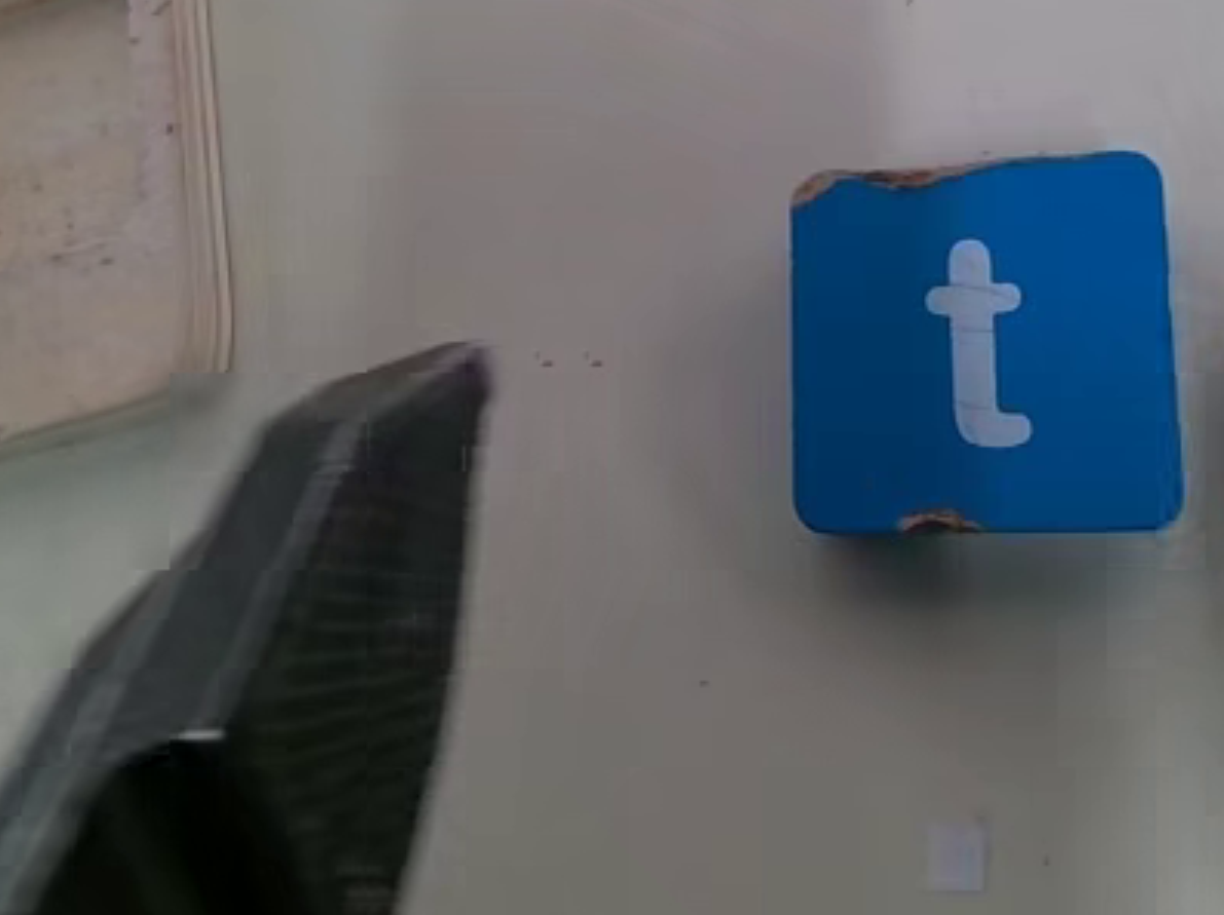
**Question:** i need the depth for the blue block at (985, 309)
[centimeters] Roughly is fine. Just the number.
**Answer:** 10

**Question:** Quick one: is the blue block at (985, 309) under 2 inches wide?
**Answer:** yes

